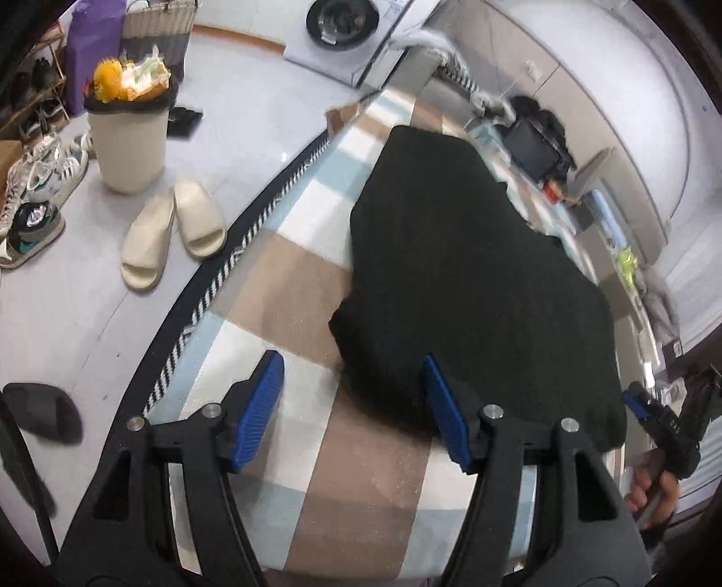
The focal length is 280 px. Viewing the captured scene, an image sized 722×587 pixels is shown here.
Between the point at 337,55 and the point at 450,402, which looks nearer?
the point at 450,402

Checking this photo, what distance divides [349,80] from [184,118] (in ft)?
4.692

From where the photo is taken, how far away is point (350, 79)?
5.812ft

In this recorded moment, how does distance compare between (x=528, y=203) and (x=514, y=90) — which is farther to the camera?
(x=514, y=90)

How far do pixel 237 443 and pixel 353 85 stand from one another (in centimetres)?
238.3

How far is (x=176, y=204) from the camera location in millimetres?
720

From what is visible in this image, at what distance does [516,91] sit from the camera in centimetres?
183.5

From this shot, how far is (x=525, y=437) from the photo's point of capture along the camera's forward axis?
62 millimetres

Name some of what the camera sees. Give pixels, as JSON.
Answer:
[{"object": "full waste bin", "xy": [127, 140]}, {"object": "black knit garment", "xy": [474, 271]}]

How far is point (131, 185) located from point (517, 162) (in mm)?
1600

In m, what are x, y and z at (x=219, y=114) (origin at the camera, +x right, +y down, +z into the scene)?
(-0.669, -0.849, 1.085)

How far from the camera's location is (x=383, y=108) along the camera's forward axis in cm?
43.1

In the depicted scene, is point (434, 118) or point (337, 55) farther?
point (337, 55)

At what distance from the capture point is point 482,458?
0.060 metres

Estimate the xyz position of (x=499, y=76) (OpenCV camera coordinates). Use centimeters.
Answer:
(136.9, -194.2, 179.1)

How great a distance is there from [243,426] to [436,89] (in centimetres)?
205.3

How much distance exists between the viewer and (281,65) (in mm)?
1688

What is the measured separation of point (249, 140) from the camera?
1066 millimetres
